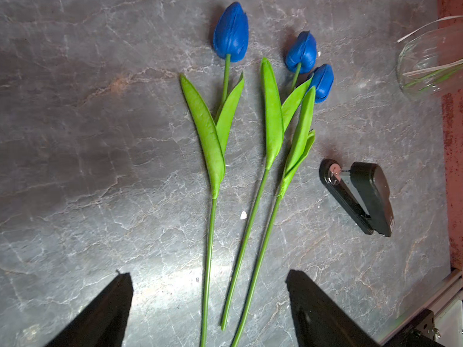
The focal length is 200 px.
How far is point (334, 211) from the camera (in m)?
0.292
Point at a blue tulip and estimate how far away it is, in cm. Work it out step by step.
Pixel: (231, 31)
Edge pixels: (215, 30), (248, 33)
Apparent size = sqrt((248 - 215)**2 + (33 - 30)**2) = 33 px
Real size ~ 3.1 cm
Distance from the camera = focal length * real size / apparent size = 200 * 3.1 / 33 = 18.8 cm
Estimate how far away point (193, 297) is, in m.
0.192
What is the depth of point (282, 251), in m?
0.246
